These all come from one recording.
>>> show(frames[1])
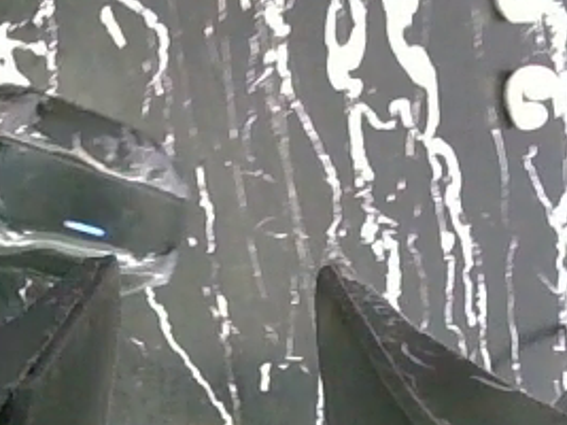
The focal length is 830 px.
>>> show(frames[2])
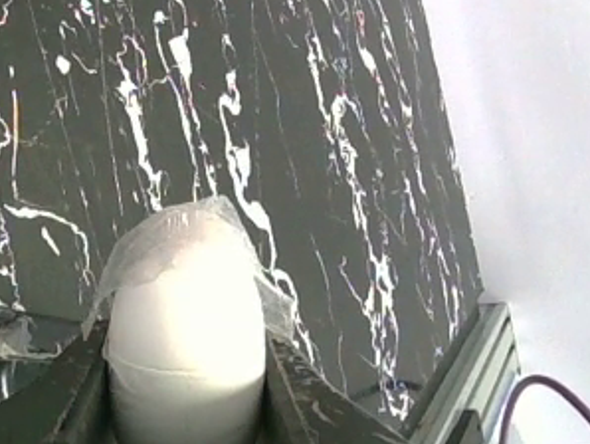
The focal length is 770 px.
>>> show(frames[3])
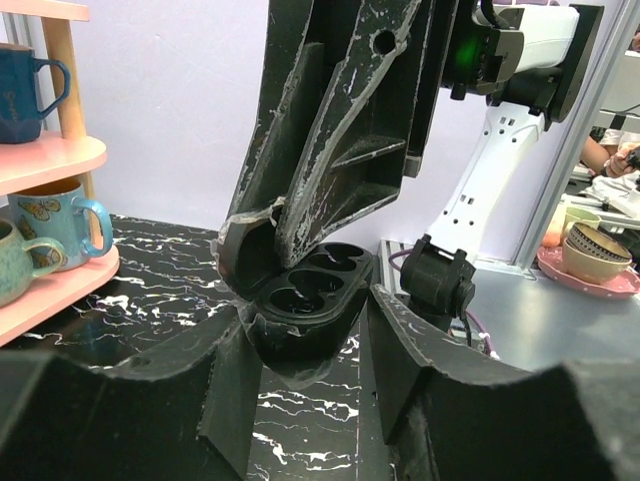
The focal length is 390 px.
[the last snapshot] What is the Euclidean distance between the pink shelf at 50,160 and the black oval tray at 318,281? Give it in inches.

18.7 inches

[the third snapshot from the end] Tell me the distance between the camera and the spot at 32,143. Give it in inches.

6.5 inches

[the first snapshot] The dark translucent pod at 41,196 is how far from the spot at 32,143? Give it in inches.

0.4 inches

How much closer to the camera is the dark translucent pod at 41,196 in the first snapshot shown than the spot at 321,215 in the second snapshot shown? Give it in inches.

11.1 inches

